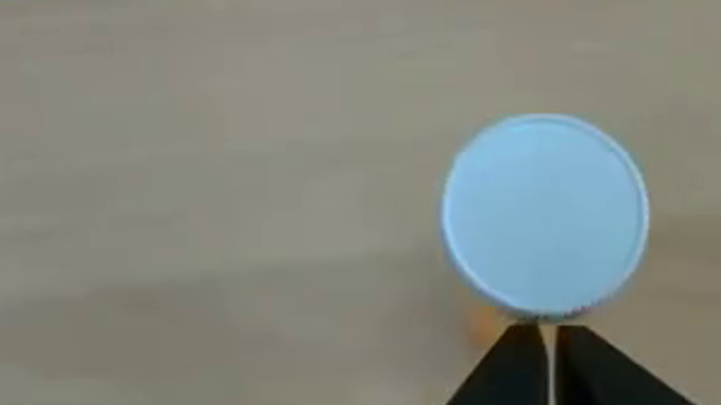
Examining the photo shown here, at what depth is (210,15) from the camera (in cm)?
17.8

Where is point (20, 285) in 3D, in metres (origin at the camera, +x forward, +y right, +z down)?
(0.171, -0.068, 0.017)

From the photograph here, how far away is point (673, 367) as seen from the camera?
0.147m

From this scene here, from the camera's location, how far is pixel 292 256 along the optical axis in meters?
0.164

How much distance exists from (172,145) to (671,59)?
0.352 feet

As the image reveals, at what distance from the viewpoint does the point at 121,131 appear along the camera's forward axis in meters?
0.175

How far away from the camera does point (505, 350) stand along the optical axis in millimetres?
92

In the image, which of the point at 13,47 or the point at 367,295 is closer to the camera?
the point at 367,295

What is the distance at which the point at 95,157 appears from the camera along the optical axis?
6.87 inches

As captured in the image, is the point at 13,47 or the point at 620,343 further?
the point at 13,47

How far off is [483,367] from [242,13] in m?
0.113

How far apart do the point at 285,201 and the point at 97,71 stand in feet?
0.165

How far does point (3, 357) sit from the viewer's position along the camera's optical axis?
168 millimetres

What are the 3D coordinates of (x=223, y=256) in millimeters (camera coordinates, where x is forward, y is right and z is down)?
(166, -27, 11)

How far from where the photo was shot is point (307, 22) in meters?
0.174

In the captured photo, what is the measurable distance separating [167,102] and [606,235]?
11.2 centimetres

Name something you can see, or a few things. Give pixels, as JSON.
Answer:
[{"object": "white cap", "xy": [543, 215]}]
